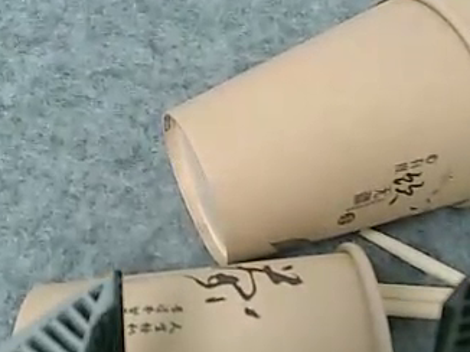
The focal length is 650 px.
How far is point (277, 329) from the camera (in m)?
0.141
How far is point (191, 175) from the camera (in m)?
0.209
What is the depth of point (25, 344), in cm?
10.1
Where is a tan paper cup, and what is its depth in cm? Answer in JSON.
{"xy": [371, 124], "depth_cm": 17.7}
